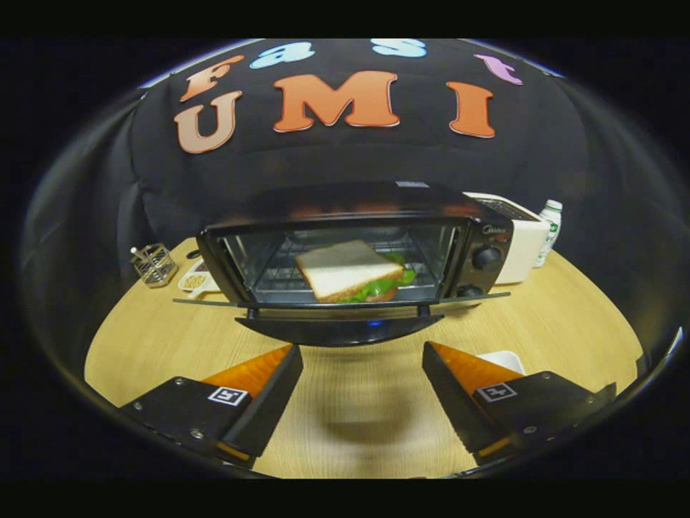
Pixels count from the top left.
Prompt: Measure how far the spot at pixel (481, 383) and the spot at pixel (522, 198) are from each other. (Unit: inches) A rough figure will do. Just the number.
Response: 32

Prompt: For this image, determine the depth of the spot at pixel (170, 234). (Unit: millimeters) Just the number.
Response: 767

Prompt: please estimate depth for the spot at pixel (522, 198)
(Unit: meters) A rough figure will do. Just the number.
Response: 0.60

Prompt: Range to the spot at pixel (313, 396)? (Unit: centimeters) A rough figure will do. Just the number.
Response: 23

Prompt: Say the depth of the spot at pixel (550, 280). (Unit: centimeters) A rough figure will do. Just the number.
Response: 37

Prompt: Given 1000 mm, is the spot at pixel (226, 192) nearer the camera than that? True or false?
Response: true

